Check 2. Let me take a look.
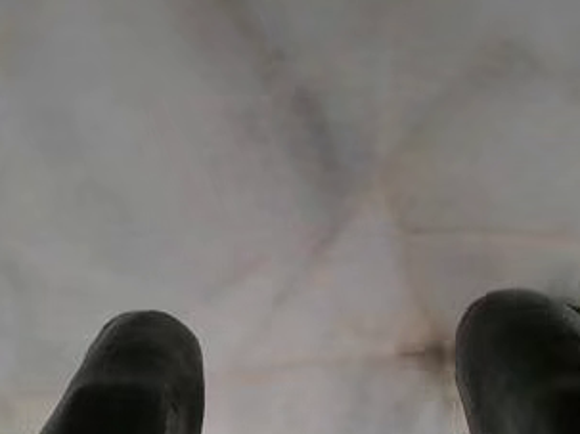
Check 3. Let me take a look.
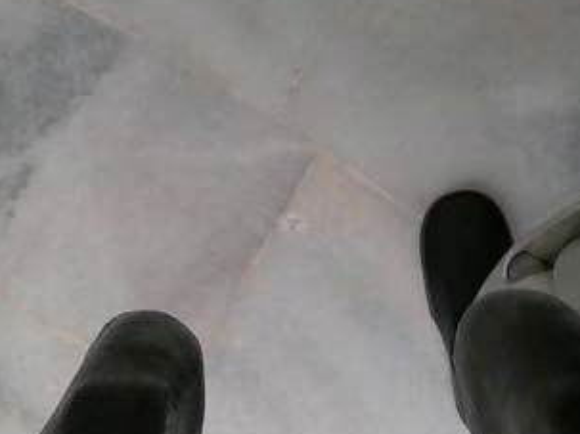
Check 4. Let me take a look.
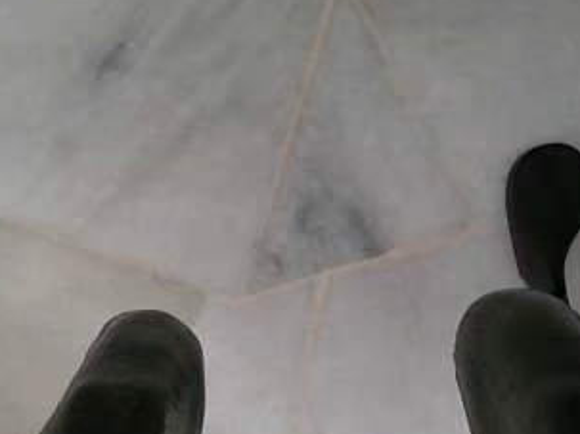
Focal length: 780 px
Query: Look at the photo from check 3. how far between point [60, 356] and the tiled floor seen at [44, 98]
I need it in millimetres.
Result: roughly 224 mm
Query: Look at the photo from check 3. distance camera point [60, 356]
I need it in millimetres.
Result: roughly 682 mm
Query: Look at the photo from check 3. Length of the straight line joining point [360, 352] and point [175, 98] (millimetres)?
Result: roughly 260 mm
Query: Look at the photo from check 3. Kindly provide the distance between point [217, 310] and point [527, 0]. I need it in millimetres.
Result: roughly 345 mm
